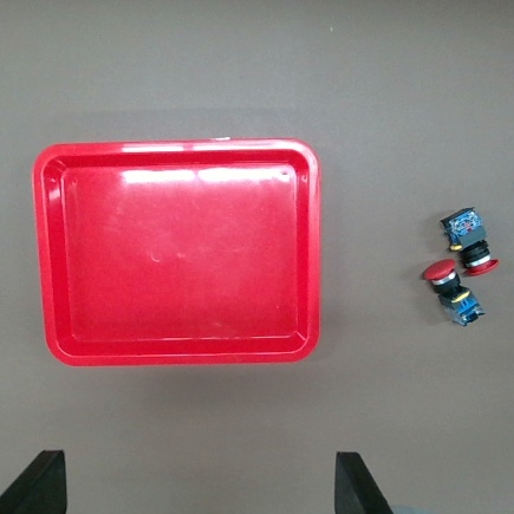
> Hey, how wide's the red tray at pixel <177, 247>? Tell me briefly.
About 32.8 centimetres across.
